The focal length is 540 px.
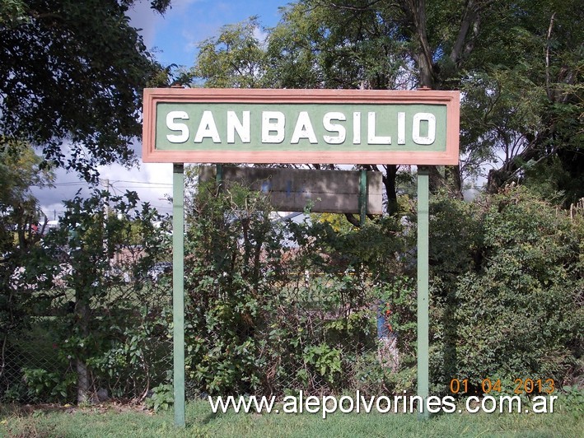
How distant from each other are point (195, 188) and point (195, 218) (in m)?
0.35

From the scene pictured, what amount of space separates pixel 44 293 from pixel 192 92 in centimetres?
245

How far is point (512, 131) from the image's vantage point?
35.5 feet

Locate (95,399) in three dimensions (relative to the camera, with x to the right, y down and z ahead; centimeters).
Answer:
(-195, 179, 530)

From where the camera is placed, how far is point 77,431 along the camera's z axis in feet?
14.8

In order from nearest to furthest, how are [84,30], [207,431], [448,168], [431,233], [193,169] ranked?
[207,431] < [431,233] < [84,30] < [448,168] < [193,169]

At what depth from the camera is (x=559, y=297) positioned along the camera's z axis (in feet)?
17.1

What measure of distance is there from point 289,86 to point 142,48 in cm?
551

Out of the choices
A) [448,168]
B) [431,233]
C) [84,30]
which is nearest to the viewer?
[431,233]

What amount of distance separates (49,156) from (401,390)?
26.2 ft

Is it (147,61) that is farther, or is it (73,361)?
(147,61)

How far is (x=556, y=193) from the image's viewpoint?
6.38m

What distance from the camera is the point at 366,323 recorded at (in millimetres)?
5304

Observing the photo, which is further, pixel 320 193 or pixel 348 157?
pixel 320 193

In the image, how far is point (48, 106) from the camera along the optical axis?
9.48 meters

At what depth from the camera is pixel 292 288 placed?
5.20 metres

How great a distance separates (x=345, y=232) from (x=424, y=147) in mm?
1183

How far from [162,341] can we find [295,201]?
203 centimetres

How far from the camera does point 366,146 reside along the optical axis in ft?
15.6

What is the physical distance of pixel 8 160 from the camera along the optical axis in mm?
14631

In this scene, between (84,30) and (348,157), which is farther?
(84,30)

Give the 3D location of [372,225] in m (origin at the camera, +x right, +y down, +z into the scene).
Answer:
(0.82, 0.06, 5.46)

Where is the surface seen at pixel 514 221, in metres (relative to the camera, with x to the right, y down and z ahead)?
(2.21, 0.02, 5.31)
